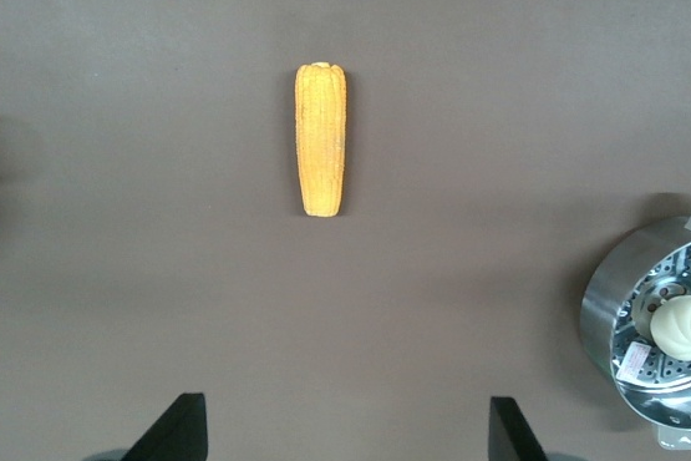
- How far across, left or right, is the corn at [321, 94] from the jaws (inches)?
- Left 1.8 inches
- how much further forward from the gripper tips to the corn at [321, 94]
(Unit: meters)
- Approx. 0.321 meters
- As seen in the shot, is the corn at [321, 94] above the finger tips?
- Yes
